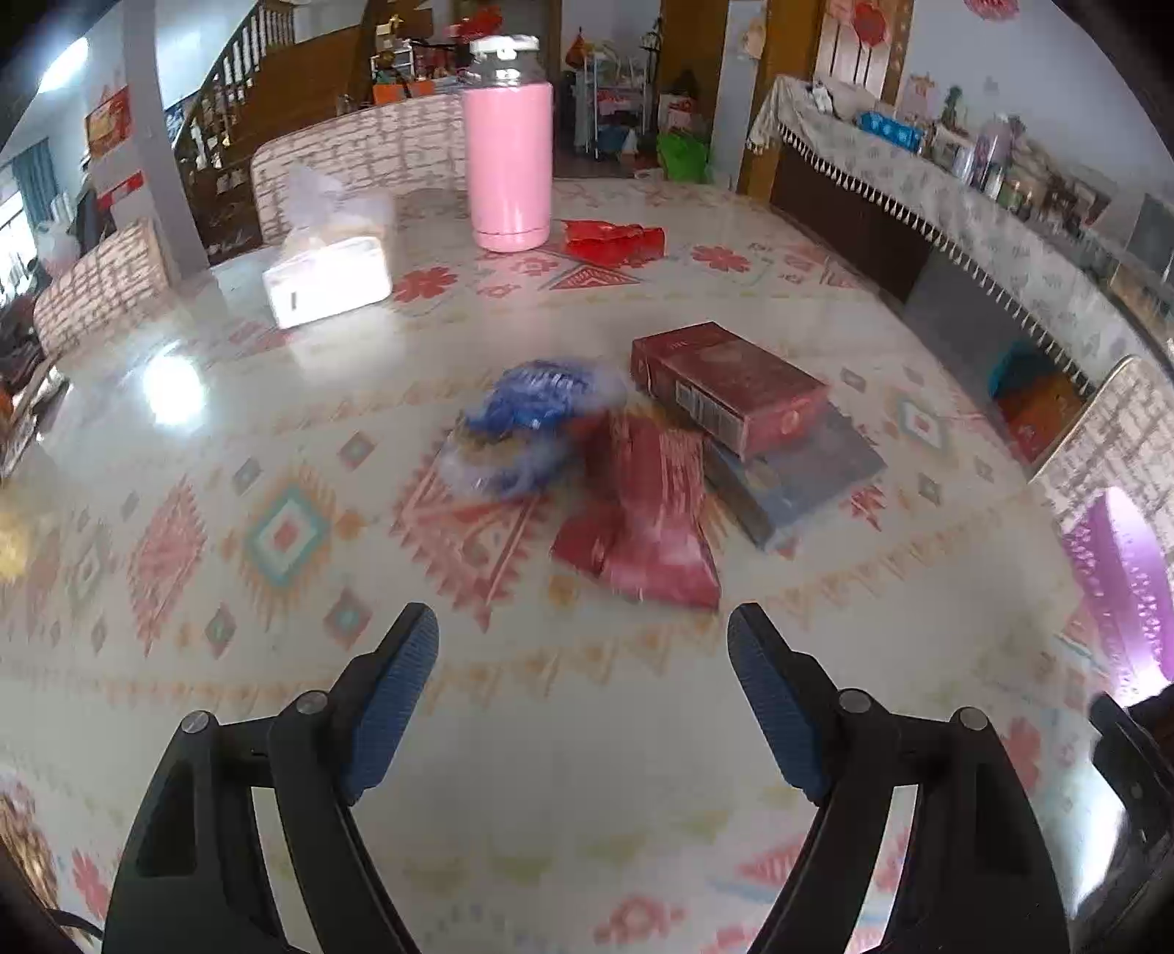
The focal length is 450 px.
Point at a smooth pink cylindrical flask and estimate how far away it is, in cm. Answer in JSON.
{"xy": [523, 140], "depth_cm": 25.3}
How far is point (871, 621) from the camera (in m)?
0.161
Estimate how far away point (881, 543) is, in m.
0.184
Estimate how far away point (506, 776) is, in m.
0.129
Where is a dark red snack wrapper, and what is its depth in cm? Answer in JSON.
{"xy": [637, 538], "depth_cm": 15.0}
